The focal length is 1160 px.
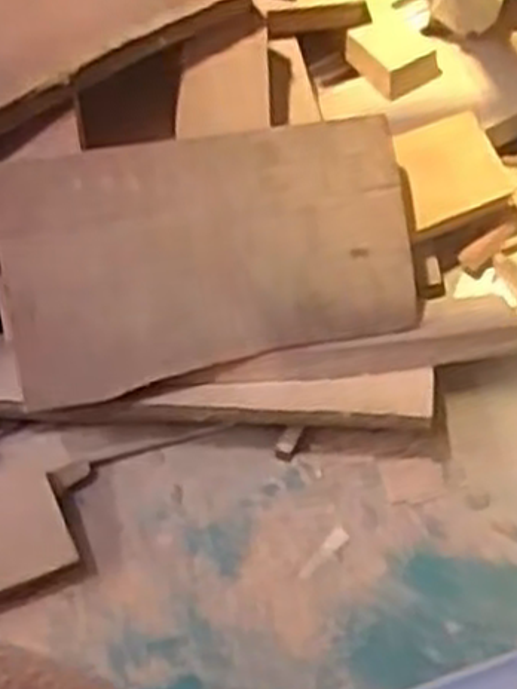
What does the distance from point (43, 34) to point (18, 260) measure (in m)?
0.242

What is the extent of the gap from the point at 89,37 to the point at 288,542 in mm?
586

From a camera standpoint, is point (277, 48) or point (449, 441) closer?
point (449, 441)

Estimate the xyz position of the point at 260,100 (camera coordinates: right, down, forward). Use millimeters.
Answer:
(2, -291, 1404)

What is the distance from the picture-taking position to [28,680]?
8.57 inches

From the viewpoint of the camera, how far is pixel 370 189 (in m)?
1.255

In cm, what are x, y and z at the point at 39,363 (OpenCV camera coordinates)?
(-23.7, 2.0, 125.5)

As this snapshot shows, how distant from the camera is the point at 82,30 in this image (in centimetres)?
125.3

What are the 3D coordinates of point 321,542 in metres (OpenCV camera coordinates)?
(0.069, 0.217, 1.264)

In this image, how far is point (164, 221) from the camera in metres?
1.246

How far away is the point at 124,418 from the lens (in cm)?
129.3

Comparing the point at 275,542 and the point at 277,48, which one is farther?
the point at 277,48

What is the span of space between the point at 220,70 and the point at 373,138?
23.2 centimetres

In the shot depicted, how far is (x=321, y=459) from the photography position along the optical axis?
1287 millimetres

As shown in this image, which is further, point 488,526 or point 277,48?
point 277,48

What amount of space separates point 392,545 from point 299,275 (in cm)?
31.2

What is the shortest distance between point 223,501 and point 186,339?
0.184 metres

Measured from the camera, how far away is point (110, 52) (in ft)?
4.198

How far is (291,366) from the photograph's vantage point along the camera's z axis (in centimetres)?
127.8

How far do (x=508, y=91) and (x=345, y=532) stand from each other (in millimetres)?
590

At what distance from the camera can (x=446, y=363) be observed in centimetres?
129.0
